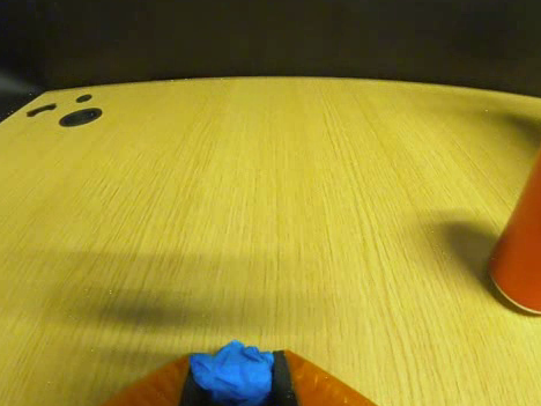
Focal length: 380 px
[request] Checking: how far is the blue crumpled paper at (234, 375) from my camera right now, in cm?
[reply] 11.9 centimeters.
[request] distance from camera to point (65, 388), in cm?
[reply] 13.2 centimeters.
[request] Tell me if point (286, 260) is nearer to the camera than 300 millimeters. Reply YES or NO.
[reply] YES.
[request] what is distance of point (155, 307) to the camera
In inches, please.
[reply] 7.0 inches.
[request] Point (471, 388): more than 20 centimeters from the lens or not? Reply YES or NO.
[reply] NO.
